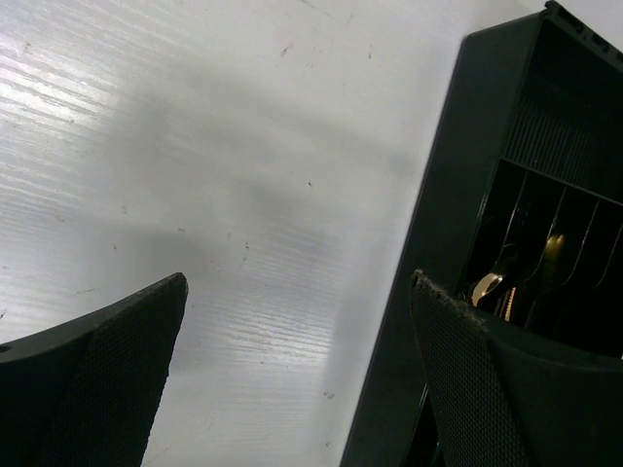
<question>Tell me the distance from the viewpoint to the spot at pixel 517,338. No need to be exact.</question>
<answer>85 mm</answer>
<question>Please report the distance between the lens and the spot at pixel 277,36. No need to be exact.</question>
<answer>188 mm</answer>
<question>Could you estimate how far the spot at pixel 365,275 is from the camera? No need to be exact.</question>
<answer>245 mm</answer>
<question>Does the spot at pixel 215,418 lie farther from the camera than the spot at pixel 138,108?</question>
<answer>Yes</answer>
